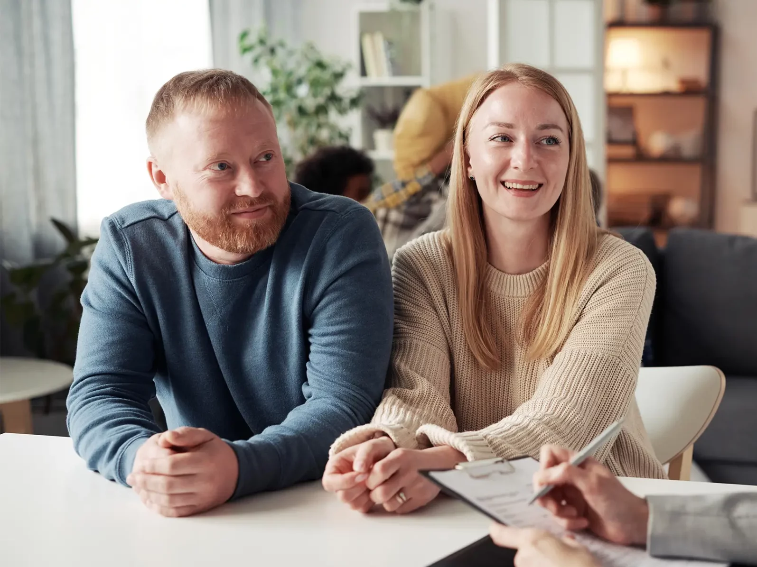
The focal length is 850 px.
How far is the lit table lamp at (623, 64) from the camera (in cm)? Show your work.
Endpoints: (623, 37), (623, 92)
Actual size ≈ 39.1 cm
Apparent size = 92 − 37 = 55 px
Depth = focal length × actual size / apparent size = 850 × 39.1 / 55 = 604.3 cm
